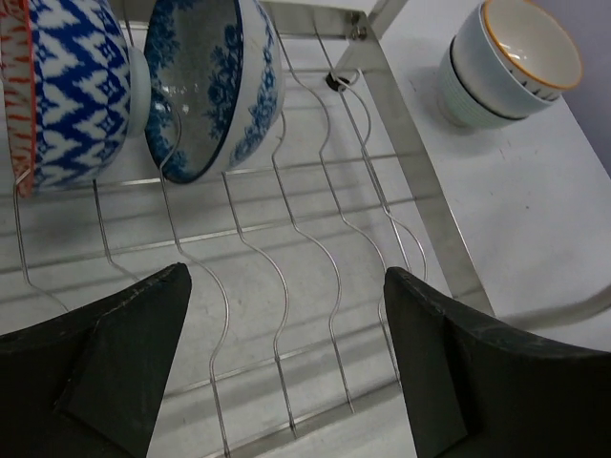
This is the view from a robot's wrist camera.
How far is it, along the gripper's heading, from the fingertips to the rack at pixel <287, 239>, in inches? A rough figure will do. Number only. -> 4
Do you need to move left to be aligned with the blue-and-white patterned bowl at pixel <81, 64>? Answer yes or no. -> yes
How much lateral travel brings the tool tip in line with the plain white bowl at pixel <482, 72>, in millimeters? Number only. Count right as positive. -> 171
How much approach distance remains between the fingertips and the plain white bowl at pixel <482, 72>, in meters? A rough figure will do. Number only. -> 0.25
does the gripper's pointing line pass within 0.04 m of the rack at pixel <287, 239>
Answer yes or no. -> no
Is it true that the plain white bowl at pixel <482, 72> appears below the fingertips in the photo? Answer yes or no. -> no
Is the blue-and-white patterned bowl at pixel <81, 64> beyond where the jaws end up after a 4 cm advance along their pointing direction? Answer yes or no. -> yes
